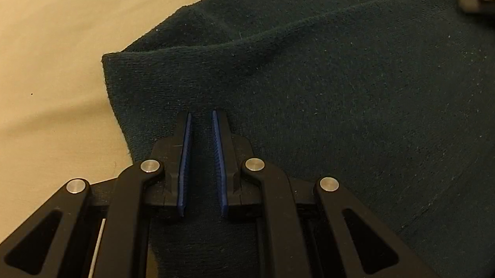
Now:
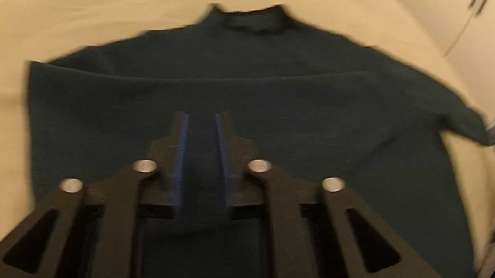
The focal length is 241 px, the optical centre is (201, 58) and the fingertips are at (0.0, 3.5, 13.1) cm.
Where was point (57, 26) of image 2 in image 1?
[128, 0]
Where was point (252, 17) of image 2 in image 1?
out of view
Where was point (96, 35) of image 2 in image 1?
out of view
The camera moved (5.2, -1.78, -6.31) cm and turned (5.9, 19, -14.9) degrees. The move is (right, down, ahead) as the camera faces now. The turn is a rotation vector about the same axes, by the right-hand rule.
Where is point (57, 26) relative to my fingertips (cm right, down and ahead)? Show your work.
In image 1: (128, 0)
Lens distortion: noticeable, but triangulation still works here
With the camera's turn undone = (128, 0) rotated by (-5.9, -19, 14.9) degrees = (49, -12)
Disparity in y = -12 - 26 = -38 px
Pixels from centre = -12 - 58 = -70 px
Depth = (focal length · move down - pixels from centre · move ahead) / disparity = (241 · (-1.78) - (-70) · (-6.31)) / (-38) = (-428.98 - 441.7) / (-38) = -870.68 / (-38) = 22.9 cm
Right of the camera ≈ -15.9 cm
Down from the camera ≈ -3.5 cm
From the fingertips = (right, down, depth) - fingertips = (-15.9, -3.5, 22.9) - (0.0, 3.5, 13.1) = (-15.9, -7.0, 9.8) cm
Between the fingers? no
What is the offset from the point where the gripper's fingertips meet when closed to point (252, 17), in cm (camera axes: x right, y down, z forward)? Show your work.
In image 1: out of view, so can't triangulate
Depth ≈ 30.7 cm
Right of the camera ≈ 6.7 cm
Down from the camera ≈ -5.3 cm
From the fingertips = (right, down, depth) - fingertips = (6.7, -5.3, 30.7) - (0.0, 3.5, 13.1) = (6.7, -8.8, 17.6) cm
Between the fingers? no
